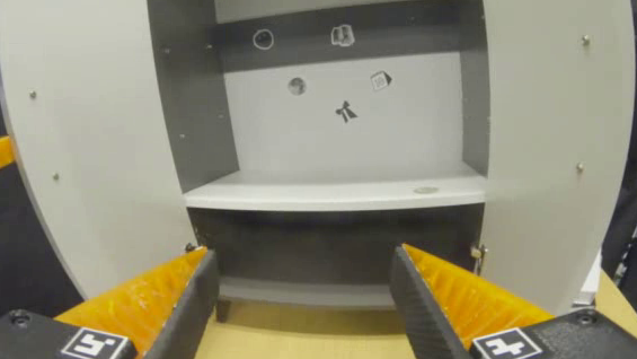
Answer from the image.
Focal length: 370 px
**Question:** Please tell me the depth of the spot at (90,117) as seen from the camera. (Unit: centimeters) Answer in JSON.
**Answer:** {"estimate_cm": 37.1}

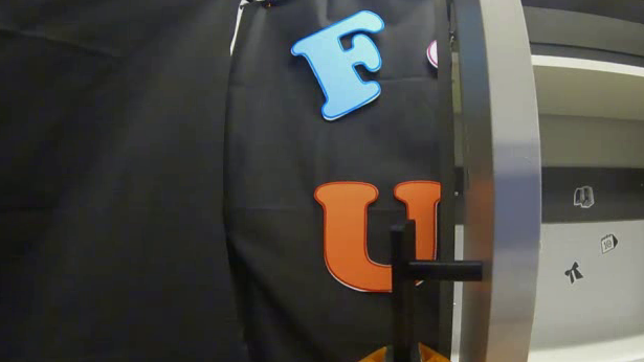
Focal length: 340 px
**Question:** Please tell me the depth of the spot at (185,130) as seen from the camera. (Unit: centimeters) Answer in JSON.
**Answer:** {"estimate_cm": 75.2}

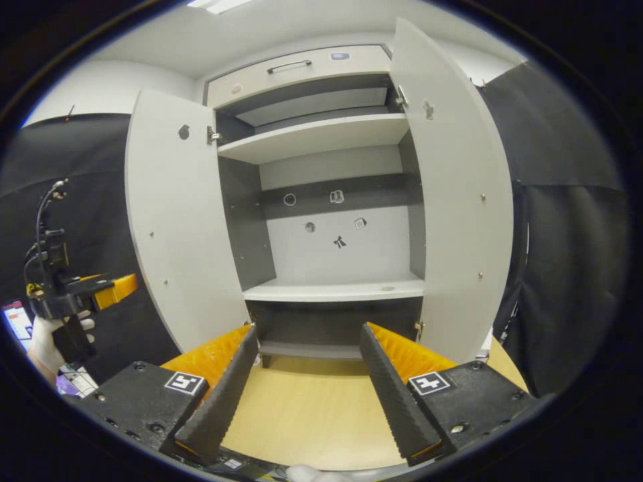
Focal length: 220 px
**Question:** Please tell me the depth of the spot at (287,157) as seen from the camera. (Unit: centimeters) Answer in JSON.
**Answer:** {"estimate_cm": 64.4}

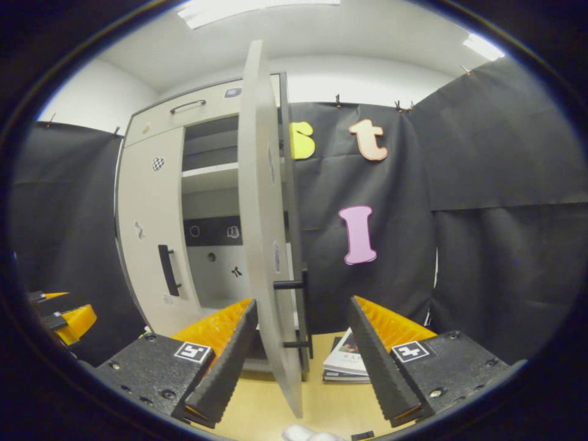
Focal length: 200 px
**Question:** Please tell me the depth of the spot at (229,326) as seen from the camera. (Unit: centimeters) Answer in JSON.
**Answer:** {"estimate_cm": 10.2}

